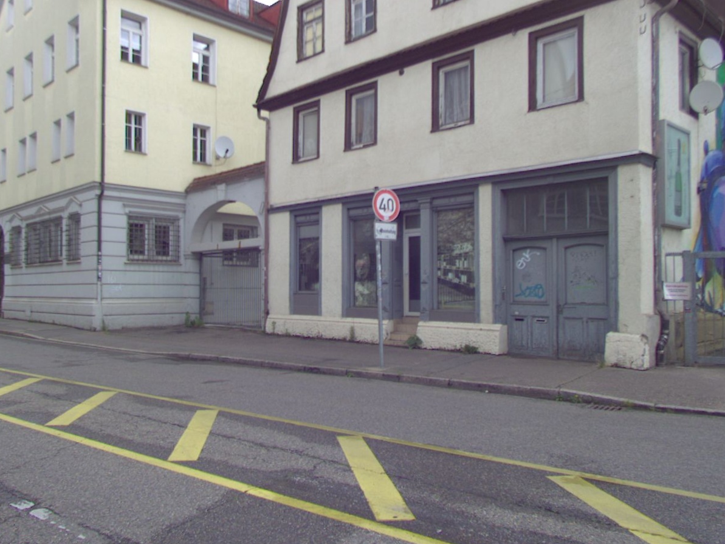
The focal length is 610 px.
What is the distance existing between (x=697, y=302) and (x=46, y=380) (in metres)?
11.0

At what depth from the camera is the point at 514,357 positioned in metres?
12.4

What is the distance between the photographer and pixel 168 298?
20.1 meters

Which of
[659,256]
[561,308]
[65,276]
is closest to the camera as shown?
[659,256]

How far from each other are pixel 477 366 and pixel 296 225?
7.46 m

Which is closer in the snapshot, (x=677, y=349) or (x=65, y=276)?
(x=677, y=349)

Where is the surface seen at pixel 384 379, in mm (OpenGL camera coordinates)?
(356, -1780, -10429)

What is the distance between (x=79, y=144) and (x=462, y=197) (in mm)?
12670

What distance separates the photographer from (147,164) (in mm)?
19419

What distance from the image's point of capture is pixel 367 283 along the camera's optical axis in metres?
15.4

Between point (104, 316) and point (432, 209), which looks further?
point (104, 316)

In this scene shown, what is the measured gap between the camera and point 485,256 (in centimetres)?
1298

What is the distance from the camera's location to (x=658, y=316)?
439 inches

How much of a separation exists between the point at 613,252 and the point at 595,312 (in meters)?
1.13

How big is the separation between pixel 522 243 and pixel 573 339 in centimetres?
208

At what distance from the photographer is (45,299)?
20.8 m

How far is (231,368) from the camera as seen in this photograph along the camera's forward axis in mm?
11463

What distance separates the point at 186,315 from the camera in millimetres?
19994

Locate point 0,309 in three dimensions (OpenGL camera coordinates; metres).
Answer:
(-15.97, -1.60, -25.21)

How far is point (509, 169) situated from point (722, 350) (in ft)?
19.5

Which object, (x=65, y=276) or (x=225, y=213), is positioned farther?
(x=225, y=213)

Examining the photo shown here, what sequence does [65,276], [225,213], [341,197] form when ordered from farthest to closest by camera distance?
1. [225,213]
2. [65,276]
3. [341,197]

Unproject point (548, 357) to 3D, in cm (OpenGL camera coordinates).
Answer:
(359, -162, -1229)
